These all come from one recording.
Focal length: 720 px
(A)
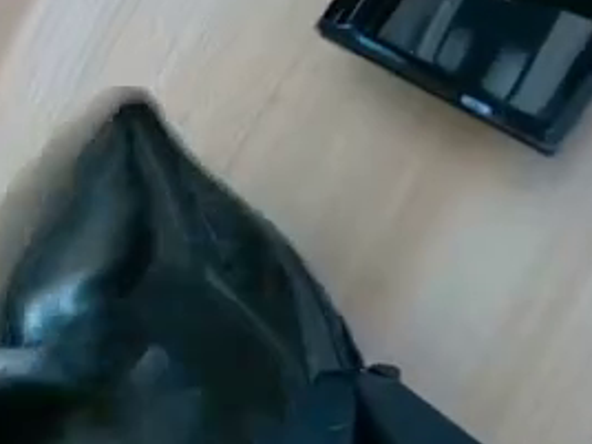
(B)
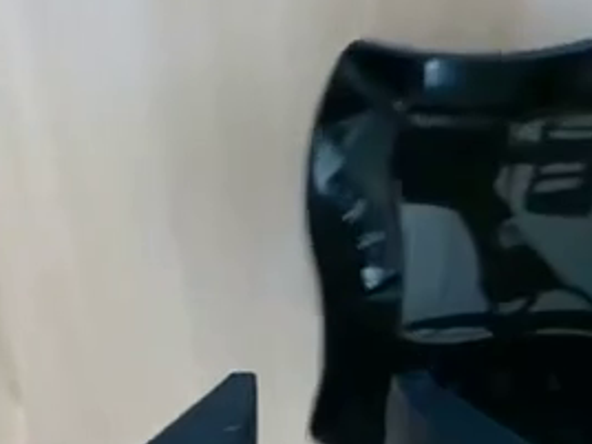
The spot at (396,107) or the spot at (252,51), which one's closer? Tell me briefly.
The spot at (396,107) is closer.
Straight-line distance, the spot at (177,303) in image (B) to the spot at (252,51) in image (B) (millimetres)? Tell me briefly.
83 millimeters or so.
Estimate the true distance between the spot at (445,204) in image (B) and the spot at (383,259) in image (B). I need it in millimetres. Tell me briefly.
About 14 millimeters.
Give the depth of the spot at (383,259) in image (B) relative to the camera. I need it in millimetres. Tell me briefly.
123 millimeters from the camera.
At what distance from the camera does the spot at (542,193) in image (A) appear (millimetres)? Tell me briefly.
The camera is 203 millimeters from the spot at (542,193) in image (A).
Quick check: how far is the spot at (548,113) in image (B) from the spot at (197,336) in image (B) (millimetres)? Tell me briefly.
Around 147 millimeters, point to point.
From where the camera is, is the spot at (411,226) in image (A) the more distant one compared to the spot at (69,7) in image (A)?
No
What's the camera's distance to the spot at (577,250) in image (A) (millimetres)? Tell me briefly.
Somewhere near 197 millimeters.
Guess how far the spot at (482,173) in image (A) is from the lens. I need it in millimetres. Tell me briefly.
Its depth is about 207 millimeters.
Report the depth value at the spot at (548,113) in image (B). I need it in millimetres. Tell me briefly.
Roughly 118 millimeters.
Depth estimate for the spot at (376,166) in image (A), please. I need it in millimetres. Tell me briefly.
Roughly 216 millimeters from the viewpoint.
